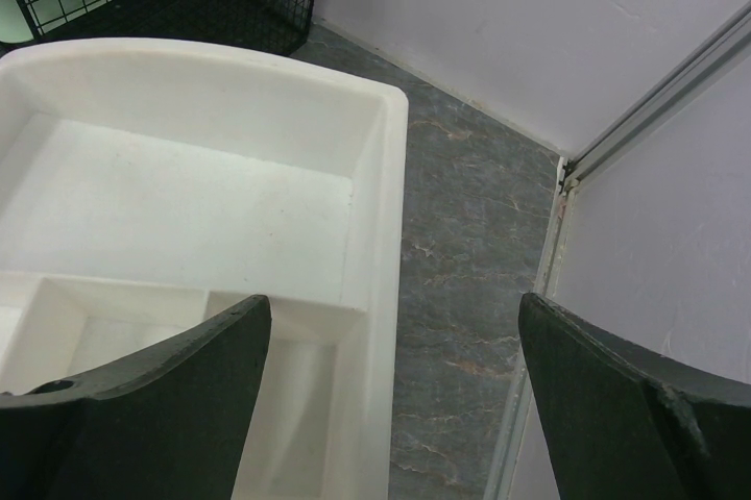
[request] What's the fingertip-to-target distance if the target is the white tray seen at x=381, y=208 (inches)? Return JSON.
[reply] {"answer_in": 1.6}
